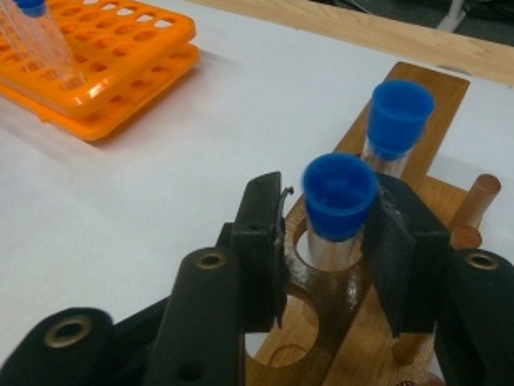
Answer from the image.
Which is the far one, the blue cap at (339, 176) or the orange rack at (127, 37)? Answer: The orange rack.
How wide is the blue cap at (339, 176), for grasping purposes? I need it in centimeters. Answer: 1.5 cm.
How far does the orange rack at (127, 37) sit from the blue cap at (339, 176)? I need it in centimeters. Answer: 26.2 cm.
